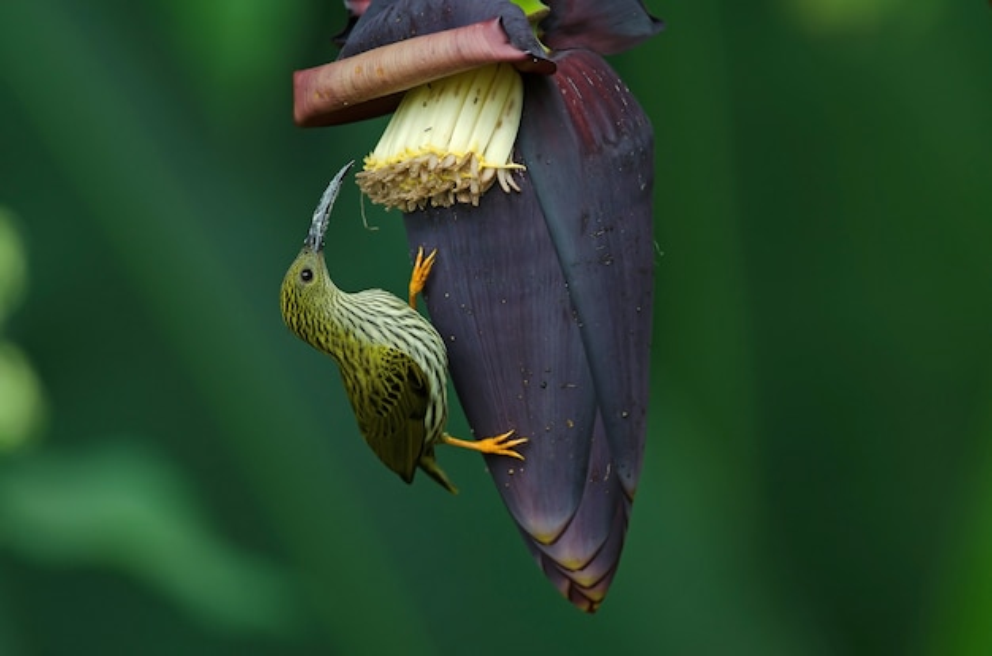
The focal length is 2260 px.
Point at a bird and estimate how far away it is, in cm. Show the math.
Pixel: (381, 355)
Opposite edges: (308, 235), (457, 492)
Size in pixels = sqrt((457 - 308)^2 + (492 - 235)^2) = 297 px
Actual size ≈ 13.7 cm
Distance from the camera = focal length * actual size / size in pixels = 2260 * 13.7 / 297 = 104.2 cm
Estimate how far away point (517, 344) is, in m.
0.954
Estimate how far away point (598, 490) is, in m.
0.950
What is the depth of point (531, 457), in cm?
95.1
